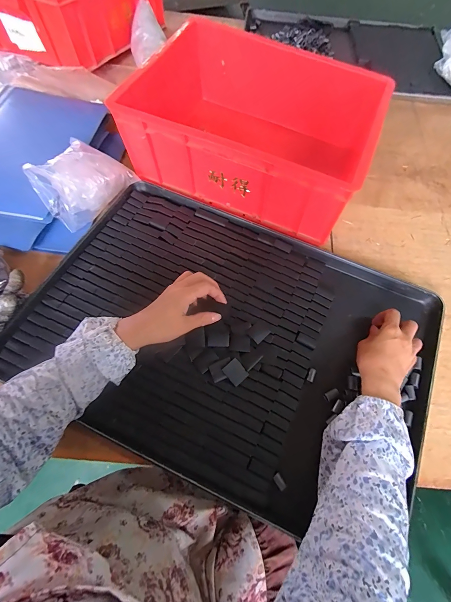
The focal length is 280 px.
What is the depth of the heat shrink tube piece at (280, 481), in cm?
36.0
